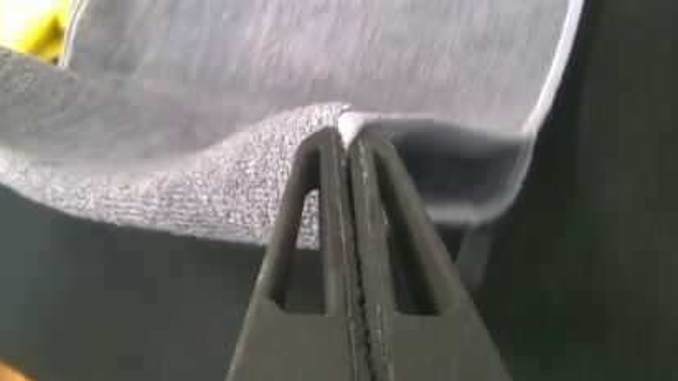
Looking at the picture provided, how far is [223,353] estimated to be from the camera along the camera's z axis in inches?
12.30

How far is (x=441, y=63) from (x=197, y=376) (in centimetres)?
22.7

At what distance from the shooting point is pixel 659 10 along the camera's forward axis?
0.243 metres

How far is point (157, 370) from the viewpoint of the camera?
0.330m

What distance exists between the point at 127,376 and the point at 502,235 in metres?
0.248

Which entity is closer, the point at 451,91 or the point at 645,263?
the point at 645,263

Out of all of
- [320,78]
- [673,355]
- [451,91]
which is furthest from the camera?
[320,78]

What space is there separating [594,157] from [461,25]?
90 mm

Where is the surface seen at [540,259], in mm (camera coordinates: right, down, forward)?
(90, 31, 251)

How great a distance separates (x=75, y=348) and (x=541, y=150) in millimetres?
326

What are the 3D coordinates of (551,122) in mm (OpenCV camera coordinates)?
(98, -32, 255)

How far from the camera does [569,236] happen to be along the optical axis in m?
0.247

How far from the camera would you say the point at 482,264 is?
261mm

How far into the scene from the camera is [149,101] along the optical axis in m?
0.337

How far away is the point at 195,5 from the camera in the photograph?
35.1 centimetres

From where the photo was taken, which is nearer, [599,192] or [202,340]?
[599,192]

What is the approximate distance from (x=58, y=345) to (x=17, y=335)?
1.94 inches

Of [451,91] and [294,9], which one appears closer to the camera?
[451,91]

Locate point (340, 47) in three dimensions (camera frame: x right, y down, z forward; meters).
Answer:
(0.000, -0.081, 0.300)

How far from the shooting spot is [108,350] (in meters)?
0.350

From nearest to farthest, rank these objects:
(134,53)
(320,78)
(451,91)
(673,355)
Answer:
(673,355)
(451,91)
(320,78)
(134,53)

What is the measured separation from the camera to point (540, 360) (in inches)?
9.68

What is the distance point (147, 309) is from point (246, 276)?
79 millimetres
